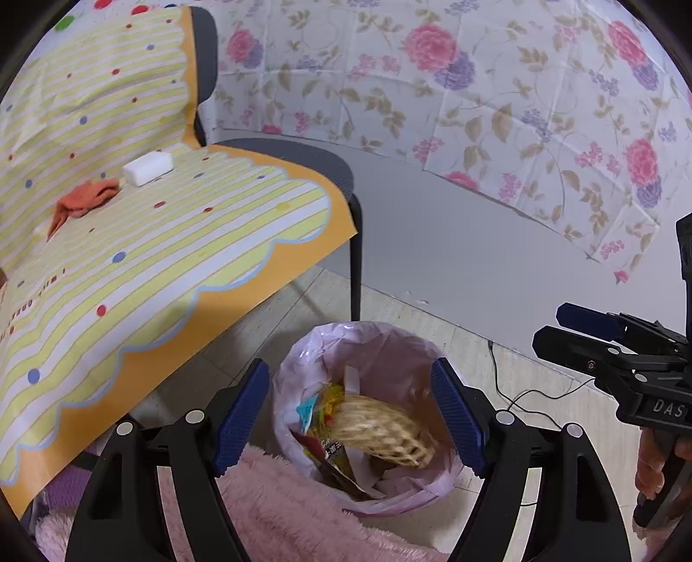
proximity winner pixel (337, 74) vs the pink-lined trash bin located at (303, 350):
pink-lined trash bin located at (303, 350)
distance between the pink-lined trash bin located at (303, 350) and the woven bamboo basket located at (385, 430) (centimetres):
15.3
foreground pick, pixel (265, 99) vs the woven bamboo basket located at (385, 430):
woven bamboo basket located at (385, 430)
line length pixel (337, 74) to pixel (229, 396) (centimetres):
62.1
